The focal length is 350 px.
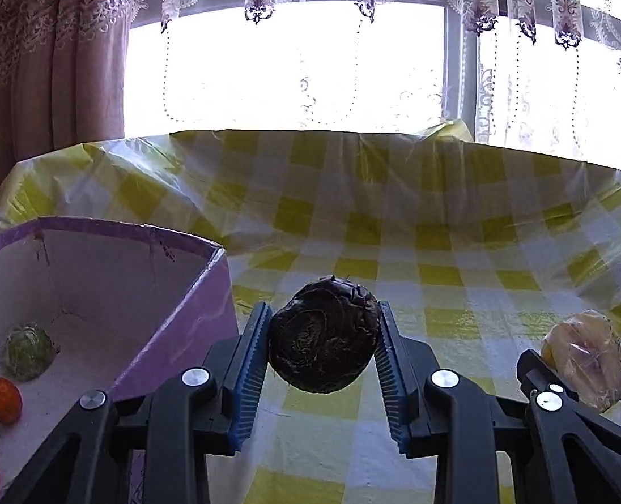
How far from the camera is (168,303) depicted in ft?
0.903

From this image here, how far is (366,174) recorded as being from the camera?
0.540 m

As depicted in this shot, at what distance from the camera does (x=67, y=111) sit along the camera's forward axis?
17.52 inches

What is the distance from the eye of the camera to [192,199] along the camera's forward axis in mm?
477

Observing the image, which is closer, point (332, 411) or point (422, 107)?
point (332, 411)

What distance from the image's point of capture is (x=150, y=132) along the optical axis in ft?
2.072

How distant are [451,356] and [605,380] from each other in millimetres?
185

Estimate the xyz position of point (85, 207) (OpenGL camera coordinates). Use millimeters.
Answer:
(-275, 49, -360)

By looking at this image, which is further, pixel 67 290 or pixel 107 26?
pixel 107 26

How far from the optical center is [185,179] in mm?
513

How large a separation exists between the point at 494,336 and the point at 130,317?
1.179 feet

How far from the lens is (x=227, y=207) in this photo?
53.3 cm

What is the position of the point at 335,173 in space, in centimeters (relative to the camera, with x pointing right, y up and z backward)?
(3.9, 12.6, -55.0)

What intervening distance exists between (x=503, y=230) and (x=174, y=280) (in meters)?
0.491

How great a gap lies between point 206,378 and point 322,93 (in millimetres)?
583

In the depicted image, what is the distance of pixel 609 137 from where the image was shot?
486mm

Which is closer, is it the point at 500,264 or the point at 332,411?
the point at 332,411
